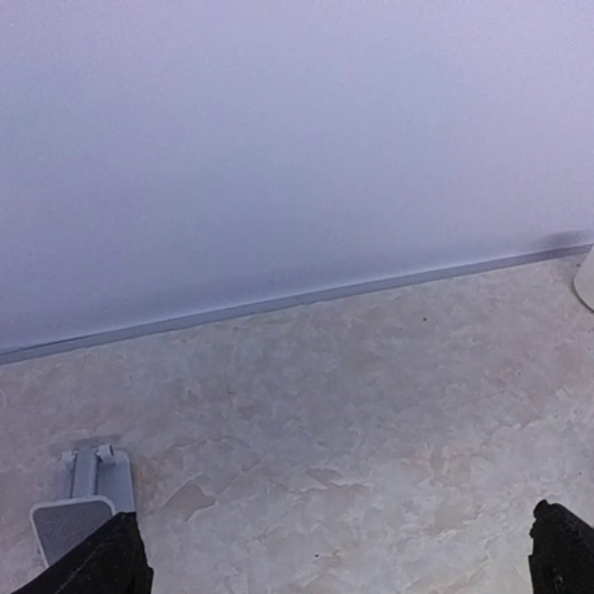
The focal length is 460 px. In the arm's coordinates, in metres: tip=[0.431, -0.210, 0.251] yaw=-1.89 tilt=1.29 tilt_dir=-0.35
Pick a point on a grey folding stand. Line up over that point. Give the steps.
Grey folding stand: pixel (64, 520)
Spot straight below the gripper: below the image
Offset right in the image: about -0.168 m
Offset up in the image: about 0.057 m
Image right, in the arm's axes = (cos(yaw), sin(yaw)) = (cos(-1.89), sin(-1.89)) = (-0.314, -0.949)
Image up, in the arm's axes = (-sin(yaw), cos(yaw)) = (0.949, -0.314)
Move = offset right * image right + offset up * image up = -0.168 * (-0.314, -0.949) + 0.057 * (0.949, -0.314) = (0.107, 0.142) m
Goal = tip + move = (0.431, -0.210) + (0.107, 0.142) = (0.538, -0.068) m
Length of the move = sqrt(0.107^2 + 0.142^2) = 0.178 m
Lined up before the move (within 0.02 m)? 0.178 >= 0.02, so no
